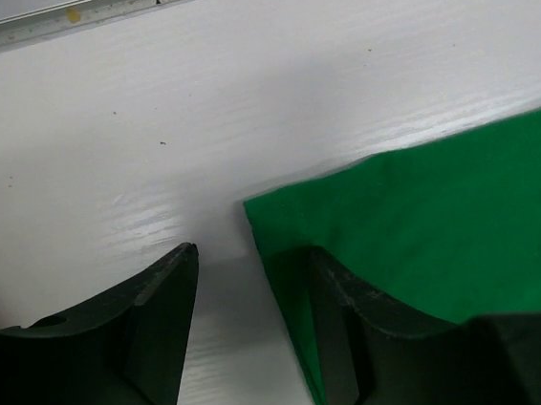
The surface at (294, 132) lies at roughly 150 mm from the camera.
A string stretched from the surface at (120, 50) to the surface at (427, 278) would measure 154 mm.
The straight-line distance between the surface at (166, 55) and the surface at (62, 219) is 77 mm.
